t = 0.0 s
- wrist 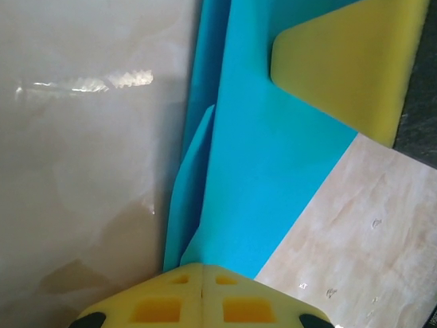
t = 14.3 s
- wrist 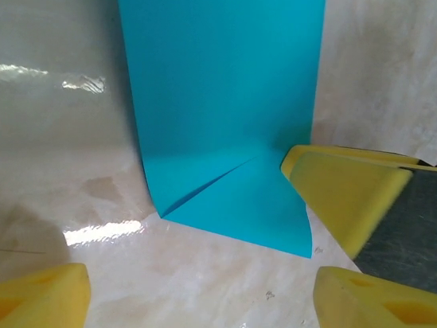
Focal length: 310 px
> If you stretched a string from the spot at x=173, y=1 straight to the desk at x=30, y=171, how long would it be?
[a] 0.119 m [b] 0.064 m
b
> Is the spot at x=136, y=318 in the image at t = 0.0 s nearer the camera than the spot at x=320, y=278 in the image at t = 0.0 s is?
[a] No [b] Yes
b
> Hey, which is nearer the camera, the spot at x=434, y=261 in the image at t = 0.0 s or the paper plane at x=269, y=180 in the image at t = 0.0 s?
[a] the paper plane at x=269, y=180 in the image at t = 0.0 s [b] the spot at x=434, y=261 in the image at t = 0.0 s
a
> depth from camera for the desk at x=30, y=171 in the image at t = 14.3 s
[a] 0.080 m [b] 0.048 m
a
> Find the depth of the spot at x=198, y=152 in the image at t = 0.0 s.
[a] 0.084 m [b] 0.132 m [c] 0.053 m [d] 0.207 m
a
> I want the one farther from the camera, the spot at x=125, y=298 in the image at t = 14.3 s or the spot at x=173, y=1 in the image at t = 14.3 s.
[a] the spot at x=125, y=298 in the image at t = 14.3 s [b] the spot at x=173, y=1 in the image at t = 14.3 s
a
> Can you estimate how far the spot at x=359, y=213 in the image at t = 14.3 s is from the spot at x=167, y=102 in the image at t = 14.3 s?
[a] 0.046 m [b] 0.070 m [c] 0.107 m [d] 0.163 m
b
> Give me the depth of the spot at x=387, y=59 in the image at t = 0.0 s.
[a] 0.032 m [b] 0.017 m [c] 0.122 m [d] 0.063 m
d
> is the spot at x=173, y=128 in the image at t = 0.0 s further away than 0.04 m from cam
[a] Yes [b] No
a
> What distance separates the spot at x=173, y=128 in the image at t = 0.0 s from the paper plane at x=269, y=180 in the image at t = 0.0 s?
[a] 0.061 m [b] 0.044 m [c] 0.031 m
b
